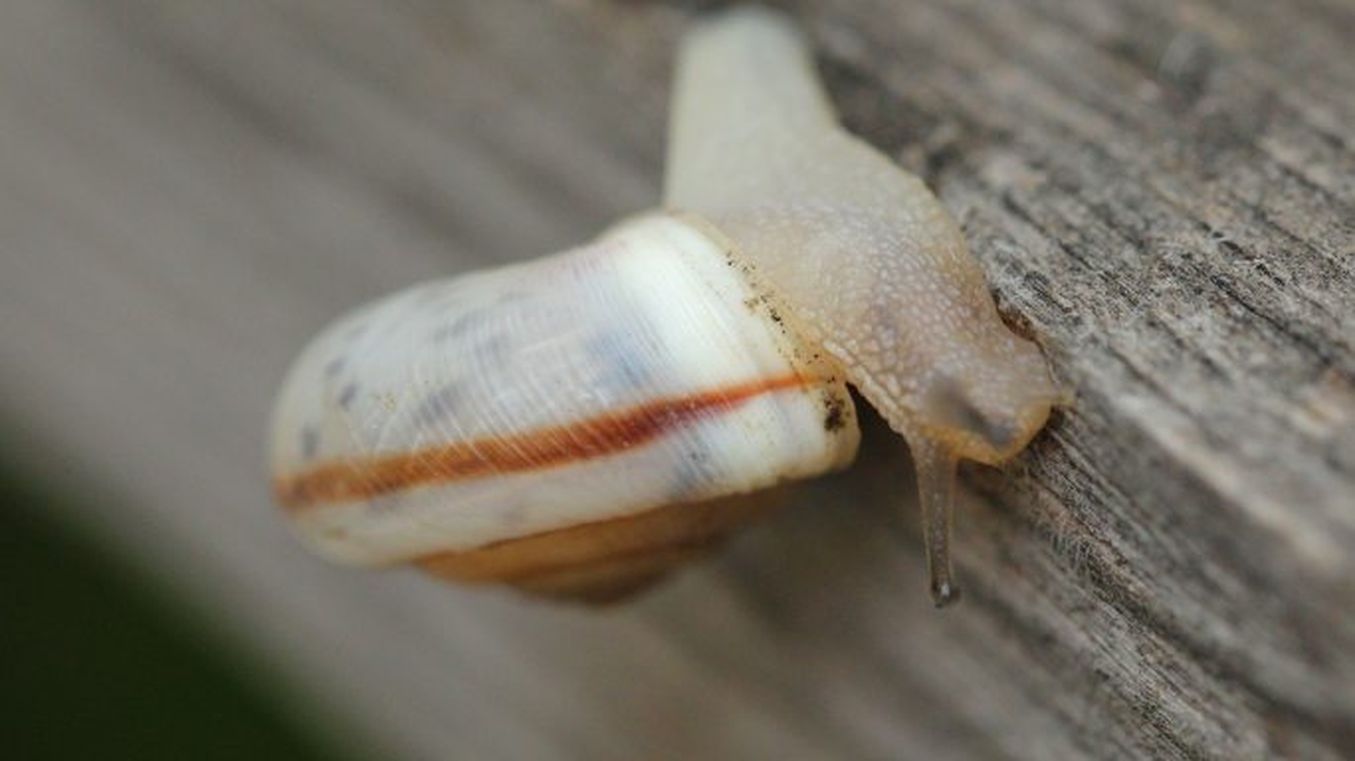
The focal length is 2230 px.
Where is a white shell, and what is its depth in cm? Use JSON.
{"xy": [549, 401], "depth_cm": 6.4}
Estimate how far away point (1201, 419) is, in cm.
5.3
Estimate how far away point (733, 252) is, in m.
0.065
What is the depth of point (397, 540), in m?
0.067
